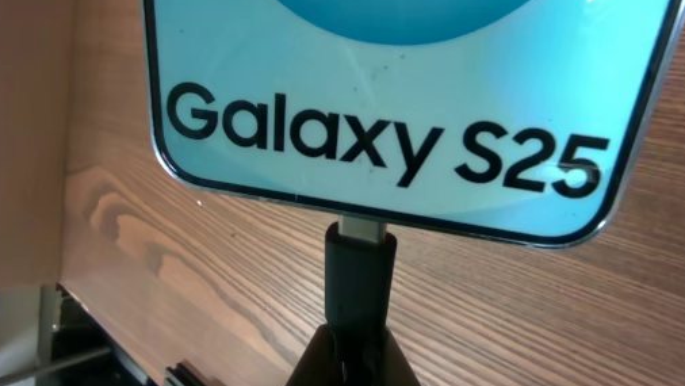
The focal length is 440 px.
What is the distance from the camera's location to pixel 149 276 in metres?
0.574

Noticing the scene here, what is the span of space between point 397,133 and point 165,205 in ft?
1.739

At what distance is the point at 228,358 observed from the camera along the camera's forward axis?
47.1 cm

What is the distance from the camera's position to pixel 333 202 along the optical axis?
0.221ft

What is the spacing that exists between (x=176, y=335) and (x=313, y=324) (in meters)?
0.238

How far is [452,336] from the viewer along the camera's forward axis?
30.1 cm

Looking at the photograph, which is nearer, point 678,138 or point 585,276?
point 678,138

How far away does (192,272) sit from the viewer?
0.509 metres

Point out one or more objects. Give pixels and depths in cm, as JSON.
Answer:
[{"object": "charger", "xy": [359, 266], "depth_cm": 7.9}, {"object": "phone", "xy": [427, 64], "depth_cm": 5.7}]

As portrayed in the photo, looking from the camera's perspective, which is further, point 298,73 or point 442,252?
point 442,252

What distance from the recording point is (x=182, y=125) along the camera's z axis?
0.068 meters

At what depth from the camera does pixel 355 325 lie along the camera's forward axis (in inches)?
3.33

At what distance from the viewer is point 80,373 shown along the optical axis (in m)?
1.916

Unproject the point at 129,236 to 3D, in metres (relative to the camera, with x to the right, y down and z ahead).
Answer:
(-0.292, 0.059, 0.609)

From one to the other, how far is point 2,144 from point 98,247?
219mm

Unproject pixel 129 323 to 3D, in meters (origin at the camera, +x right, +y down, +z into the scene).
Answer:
(-0.297, 0.181, 0.620)

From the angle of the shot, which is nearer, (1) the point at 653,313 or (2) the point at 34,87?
(1) the point at 653,313

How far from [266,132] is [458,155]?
0.092 ft
